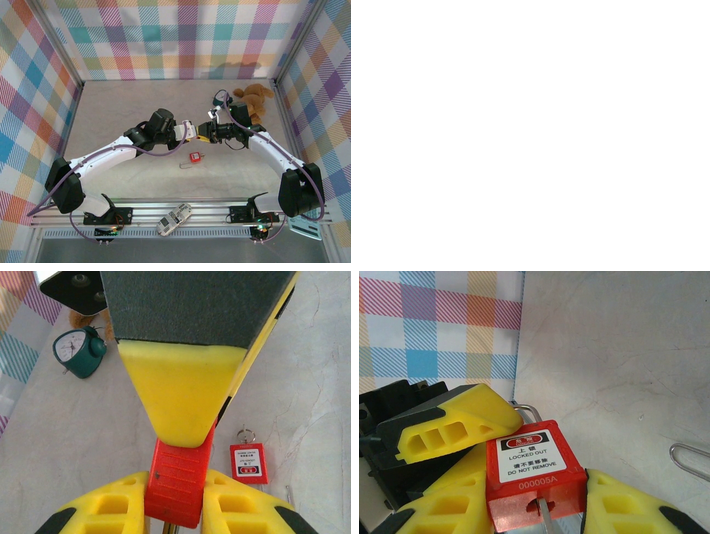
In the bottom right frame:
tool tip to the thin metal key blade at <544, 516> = 1.6 cm
